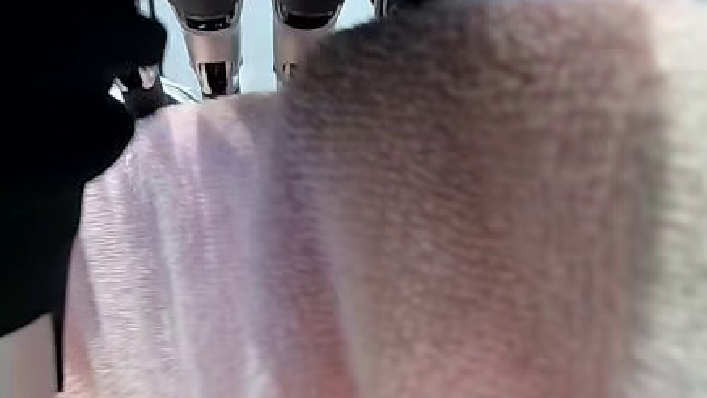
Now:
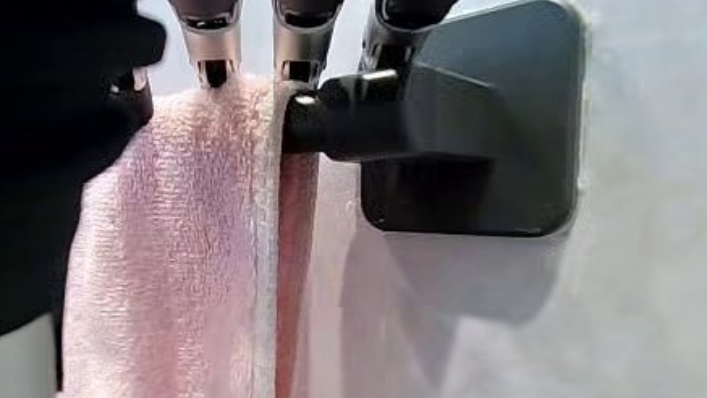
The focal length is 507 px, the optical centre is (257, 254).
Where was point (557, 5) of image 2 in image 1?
out of view
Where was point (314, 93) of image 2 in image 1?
moved
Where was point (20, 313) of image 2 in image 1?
on the gripper
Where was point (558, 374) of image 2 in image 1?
out of view
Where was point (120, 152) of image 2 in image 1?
on the gripper
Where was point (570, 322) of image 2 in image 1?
out of view
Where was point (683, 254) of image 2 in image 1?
out of view
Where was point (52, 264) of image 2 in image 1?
on the gripper
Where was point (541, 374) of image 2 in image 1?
out of view
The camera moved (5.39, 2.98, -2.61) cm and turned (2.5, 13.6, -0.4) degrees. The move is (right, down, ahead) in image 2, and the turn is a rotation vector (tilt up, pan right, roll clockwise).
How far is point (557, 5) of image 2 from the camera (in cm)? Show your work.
Same point in image 1: out of view, so can't triangulate
Depth by eye ≈ 19.7 cm
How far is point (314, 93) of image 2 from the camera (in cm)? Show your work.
Same point in image 1: it moved, so can't triangulate
Depth by eye ≈ 16.8 cm
